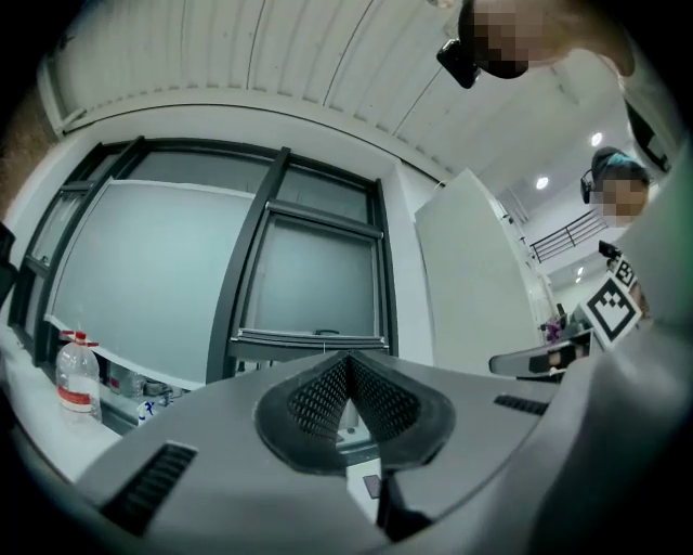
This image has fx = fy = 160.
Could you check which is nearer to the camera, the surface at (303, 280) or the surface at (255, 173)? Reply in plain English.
The surface at (303, 280), it seems.

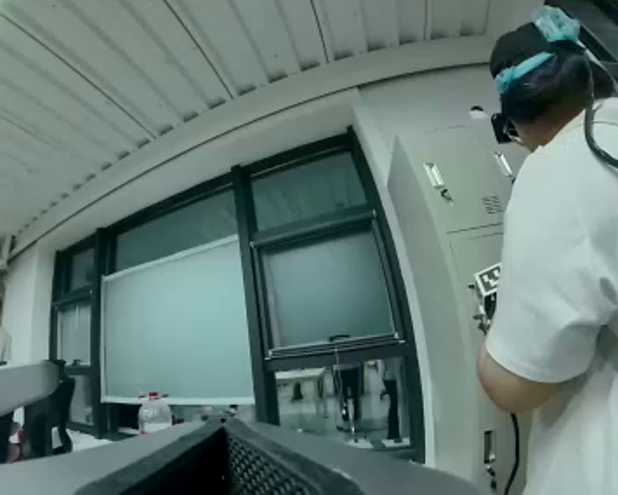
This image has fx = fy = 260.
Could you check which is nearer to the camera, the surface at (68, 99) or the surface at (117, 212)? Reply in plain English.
The surface at (68, 99), it seems.

